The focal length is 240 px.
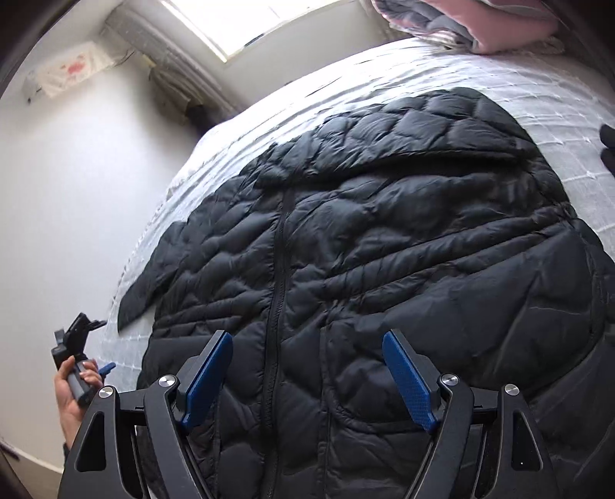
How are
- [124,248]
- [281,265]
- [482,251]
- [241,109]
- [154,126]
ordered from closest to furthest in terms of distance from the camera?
[482,251] → [281,265] → [124,248] → [154,126] → [241,109]

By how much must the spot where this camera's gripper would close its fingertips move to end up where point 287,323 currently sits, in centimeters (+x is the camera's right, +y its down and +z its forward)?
(-1.9, 1.4, 8.2)

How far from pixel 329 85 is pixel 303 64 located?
1696 millimetres

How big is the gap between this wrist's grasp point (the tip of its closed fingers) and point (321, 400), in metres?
0.06

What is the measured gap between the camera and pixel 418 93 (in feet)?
1.17

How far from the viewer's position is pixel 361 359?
0.494 ft

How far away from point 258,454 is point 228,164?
0.72 meters

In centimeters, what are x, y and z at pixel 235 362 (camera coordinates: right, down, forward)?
(-7.0, 9.3, 21.4)

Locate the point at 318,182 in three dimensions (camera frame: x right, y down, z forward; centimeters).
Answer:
(1.4, -10.7, 28.3)

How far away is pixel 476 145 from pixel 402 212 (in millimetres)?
113

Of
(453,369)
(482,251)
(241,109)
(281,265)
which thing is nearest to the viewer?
(453,369)

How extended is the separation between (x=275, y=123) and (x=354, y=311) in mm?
704

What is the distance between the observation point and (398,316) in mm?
146

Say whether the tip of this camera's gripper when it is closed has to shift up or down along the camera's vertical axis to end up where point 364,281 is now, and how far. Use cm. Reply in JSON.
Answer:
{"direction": "up", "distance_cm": 2.5}

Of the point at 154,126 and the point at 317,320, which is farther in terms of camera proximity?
the point at 154,126

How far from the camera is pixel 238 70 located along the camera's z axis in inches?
67.57

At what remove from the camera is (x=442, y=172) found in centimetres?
19.2

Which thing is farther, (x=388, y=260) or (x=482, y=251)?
(x=388, y=260)

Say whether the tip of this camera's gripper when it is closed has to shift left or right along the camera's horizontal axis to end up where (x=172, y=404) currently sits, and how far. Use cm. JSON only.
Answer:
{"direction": "left", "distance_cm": 4.9}

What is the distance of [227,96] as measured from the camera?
1.90m

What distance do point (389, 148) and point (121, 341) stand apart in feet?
2.35

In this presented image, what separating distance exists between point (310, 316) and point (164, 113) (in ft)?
8.43

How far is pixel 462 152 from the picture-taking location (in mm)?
175

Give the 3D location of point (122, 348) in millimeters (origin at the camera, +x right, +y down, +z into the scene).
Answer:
(-474, 206, 448)

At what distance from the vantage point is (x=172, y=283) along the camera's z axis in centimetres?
36.5

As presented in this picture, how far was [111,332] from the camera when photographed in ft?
1.77

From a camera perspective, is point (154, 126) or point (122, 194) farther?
point (154, 126)
